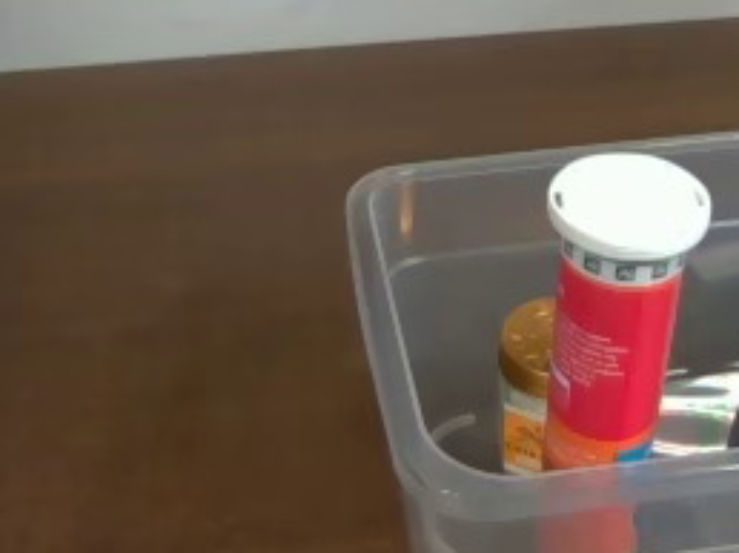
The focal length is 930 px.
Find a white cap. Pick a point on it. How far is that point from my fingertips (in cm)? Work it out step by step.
Where the fingertips would meet: at (383, 489), depth ≈ 9.5 cm
White cap: at (628, 204), depth ≈ 20.2 cm
Ahead = object depth − fingertip depth = 20.2 − 9.5 = 10.7 cm
Right of the fingertips ≈ 5.2 cm
Down from the fingertips ≈ -2.4 cm
Total distance = √(ahead² + right² + down²) = √(10.7² + 5.2² + (-2.4)²) = 12.1 cm
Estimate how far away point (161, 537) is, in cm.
30.0
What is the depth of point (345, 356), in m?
0.371
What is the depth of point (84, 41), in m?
0.615
